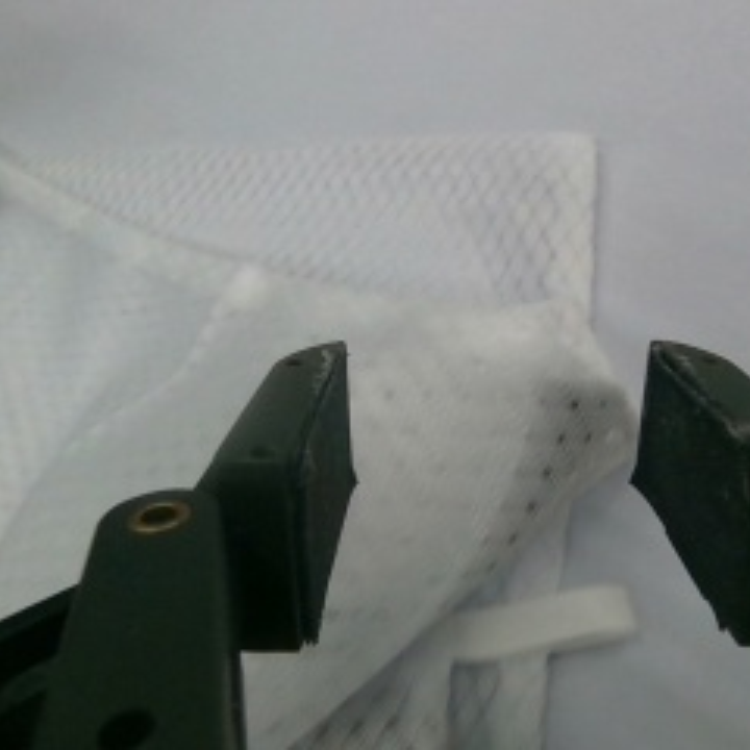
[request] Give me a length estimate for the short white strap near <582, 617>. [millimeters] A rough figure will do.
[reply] I make the short white strap near <582, 617> about 40 millimetres.
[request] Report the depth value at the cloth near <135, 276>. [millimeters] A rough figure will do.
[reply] About 227 millimetres from the camera.
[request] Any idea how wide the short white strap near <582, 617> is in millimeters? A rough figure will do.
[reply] Roughly 11 millimetres.
